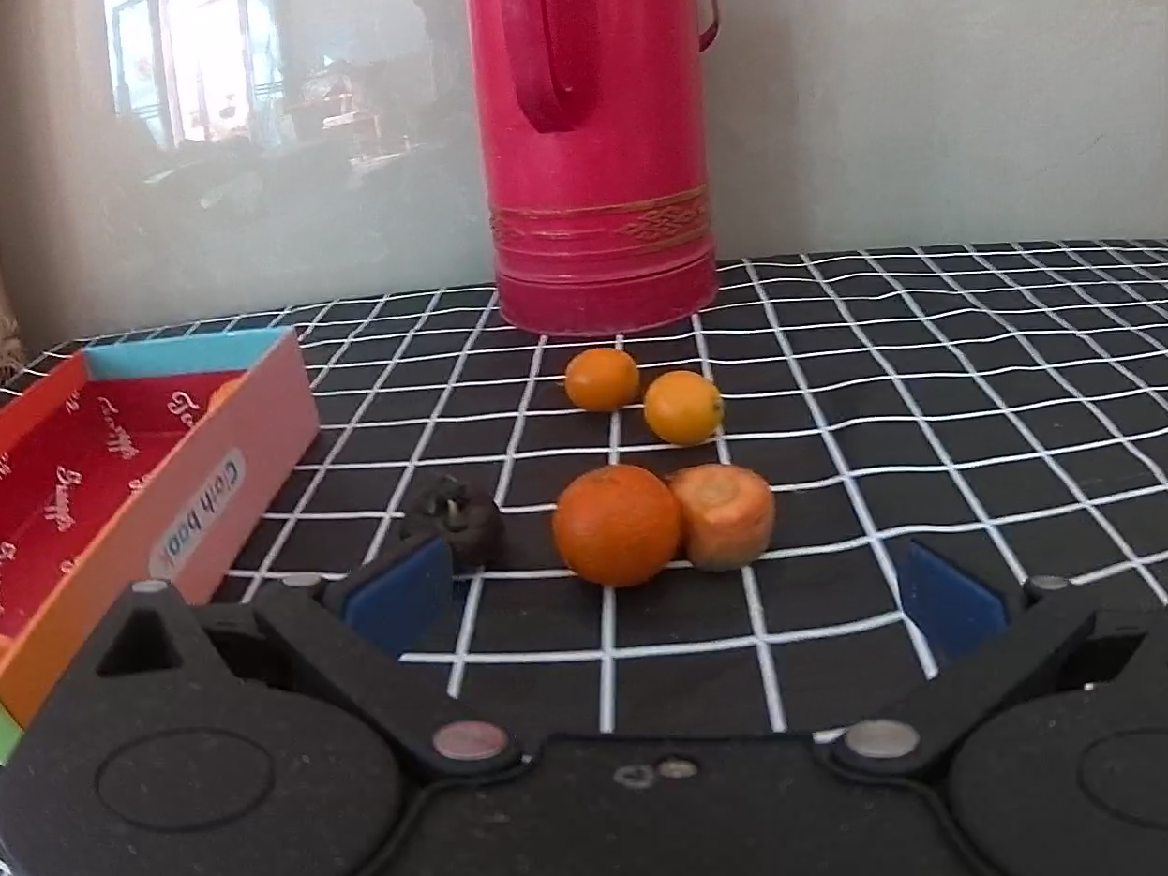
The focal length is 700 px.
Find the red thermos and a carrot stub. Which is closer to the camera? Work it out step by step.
Red thermos: pixel (593, 115), depth: about 36.0 cm
Carrot stub: pixel (725, 518), depth: about 21.9 cm
Compare the depths: 21.9 < 36.0
Closer to the camera: carrot stub
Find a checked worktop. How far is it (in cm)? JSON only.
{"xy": [1025, 396], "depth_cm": 31.2}
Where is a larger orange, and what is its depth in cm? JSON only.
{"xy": [617, 525], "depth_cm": 20.9}
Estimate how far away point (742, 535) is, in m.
0.22
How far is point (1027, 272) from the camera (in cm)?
47.6
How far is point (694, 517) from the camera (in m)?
0.22
